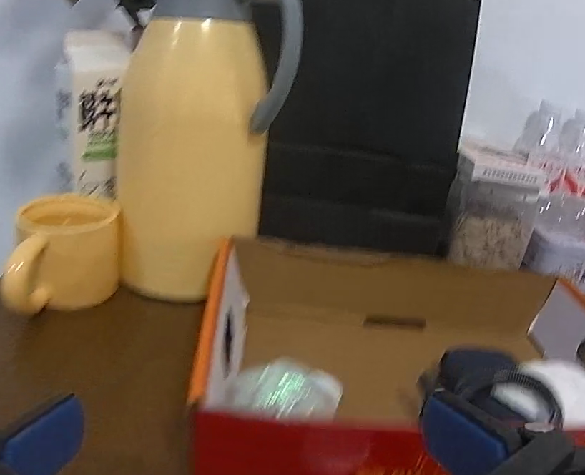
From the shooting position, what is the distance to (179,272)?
47.2 centimetres

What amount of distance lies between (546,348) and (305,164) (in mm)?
325

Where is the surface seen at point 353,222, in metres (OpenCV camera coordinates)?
(0.071, -0.017, 0.618)

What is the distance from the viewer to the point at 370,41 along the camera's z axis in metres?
0.555

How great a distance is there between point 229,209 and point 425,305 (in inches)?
7.90

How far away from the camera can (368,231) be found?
0.621 metres

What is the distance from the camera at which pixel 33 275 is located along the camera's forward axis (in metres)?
0.417

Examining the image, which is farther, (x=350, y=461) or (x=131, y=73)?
(x=131, y=73)

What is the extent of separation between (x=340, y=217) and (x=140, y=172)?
0.826 ft

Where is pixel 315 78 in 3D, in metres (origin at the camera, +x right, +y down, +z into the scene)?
(0.026, -0.175, 0.571)

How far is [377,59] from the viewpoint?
560 mm

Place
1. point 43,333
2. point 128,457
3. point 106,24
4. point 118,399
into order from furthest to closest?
point 106,24
point 43,333
point 118,399
point 128,457

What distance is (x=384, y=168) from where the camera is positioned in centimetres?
59.9

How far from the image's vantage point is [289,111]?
0.582 meters

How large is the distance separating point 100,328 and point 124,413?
11.2 centimetres

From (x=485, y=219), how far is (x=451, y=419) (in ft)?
1.737

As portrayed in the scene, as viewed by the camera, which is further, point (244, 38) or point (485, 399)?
point (244, 38)

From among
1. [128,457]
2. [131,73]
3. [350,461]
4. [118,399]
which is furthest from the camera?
[131,73]

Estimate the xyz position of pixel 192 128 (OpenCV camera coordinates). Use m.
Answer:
(-0.082, -0.091, 0.432)

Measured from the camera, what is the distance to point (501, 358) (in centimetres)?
40.8

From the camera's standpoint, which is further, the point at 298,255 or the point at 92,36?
the point at 92,36

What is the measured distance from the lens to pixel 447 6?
530 millimetres

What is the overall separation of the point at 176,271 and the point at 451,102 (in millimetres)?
349
